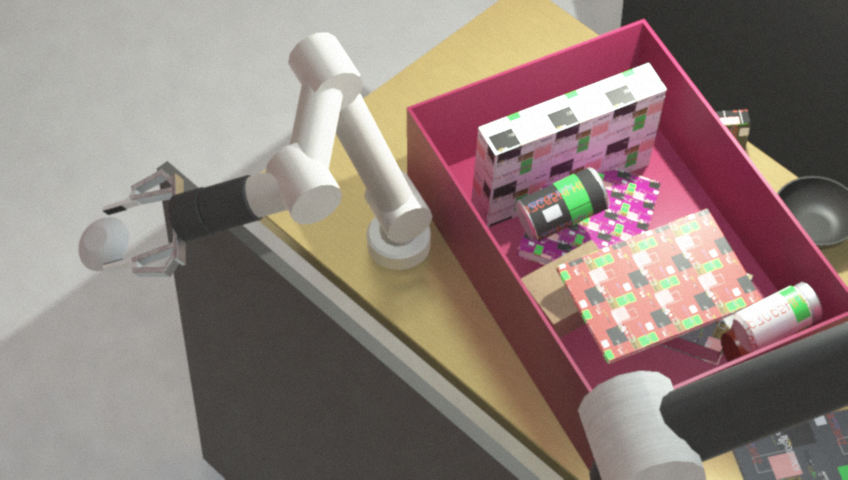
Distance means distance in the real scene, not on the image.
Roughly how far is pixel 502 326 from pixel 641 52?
19.97 inches

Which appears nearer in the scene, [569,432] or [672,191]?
[569,432]

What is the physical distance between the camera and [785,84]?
11.834 ft

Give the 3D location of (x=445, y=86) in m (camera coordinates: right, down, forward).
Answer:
(0.034, -0.243, 3.352)

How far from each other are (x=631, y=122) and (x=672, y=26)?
681mm

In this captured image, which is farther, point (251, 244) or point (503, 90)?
point (503, 90)

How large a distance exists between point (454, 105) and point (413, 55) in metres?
1.133

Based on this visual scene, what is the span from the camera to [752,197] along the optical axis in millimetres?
3068

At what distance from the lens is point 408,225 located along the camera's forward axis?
120.51 inches

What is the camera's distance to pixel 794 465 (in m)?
2.914

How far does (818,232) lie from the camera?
10.396ft

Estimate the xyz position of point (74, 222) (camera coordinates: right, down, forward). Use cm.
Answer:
(-66.0, -3.3, 400.2)

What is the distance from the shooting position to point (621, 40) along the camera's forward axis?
10.540 ft

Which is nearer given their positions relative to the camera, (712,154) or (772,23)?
(712,154)

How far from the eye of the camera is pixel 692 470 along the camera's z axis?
224.9cm

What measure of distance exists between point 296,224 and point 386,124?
23.8 centimetres

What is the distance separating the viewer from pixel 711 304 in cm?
293.9
